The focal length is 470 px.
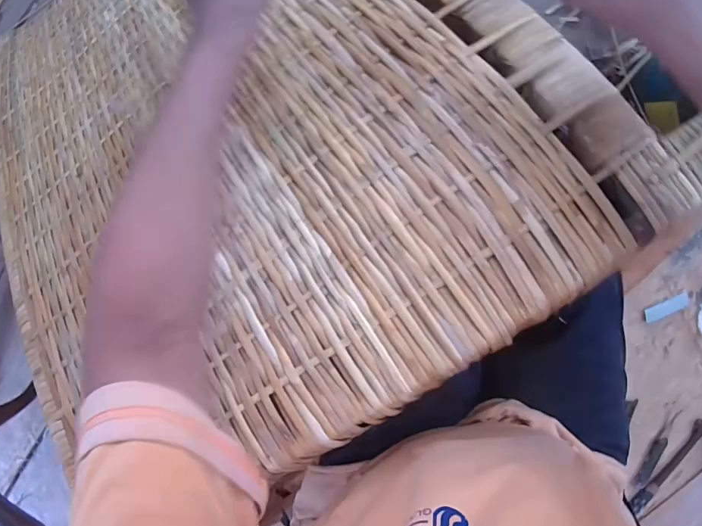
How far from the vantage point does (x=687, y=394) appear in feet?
1.719

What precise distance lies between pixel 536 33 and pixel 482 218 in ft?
0.559

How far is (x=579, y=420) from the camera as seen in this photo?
39.8 centimetres

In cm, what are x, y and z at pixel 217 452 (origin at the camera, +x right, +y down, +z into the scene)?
(-7.6, 10.5, 23.8)

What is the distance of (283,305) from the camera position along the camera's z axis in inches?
13.23

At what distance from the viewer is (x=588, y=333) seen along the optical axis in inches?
16.09

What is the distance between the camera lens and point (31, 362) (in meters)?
0.365

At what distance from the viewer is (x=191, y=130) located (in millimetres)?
286

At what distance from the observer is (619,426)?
404 millimetres

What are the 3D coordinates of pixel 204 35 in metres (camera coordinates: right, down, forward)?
(-0.101, -0.163, 0.289)

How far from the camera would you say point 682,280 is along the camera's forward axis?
0.488 meters

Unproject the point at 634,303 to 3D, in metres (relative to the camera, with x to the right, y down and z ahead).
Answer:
(0.355, 0.040, 0.506)

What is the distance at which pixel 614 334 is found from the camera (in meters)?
0.417
